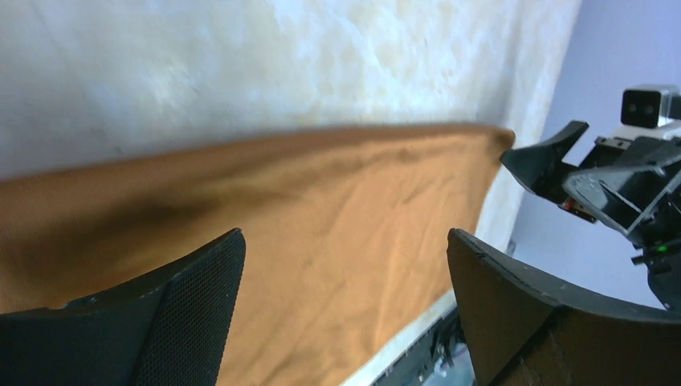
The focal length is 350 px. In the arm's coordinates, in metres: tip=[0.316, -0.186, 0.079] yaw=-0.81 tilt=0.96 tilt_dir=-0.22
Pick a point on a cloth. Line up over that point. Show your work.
Cloth: at (346, 199)
Where the gripper would land: (258, 200)
Gap right in the image ≈ 0.073 m
Gap up in the image ≈ -0.023 m
Image right, in the arm's axes = (cos(yaw), sin(yaw)) = (cos(-0.81), sin(-0.81)) = (0.689, -0.724)
Image up, in the arm's axes = (-sin(yaw), cos(yaw)) = (0.724, 0.689)
Move = gap right × image right + gap up × image up = 0.073 × (0.689, -0.724) + (-0.023) × (0.724, 0.689) = (0.034, -0.069) m
New position = tip + move = (0.316, -0.186) + (0.034, -0.069) = (0.350, -0.255) m
Distance to move = √(0.034² + (-0.069)²) = 0.077 m
Lined up already (within 0.02 m)? 0.077 ≥ 0.02, so no
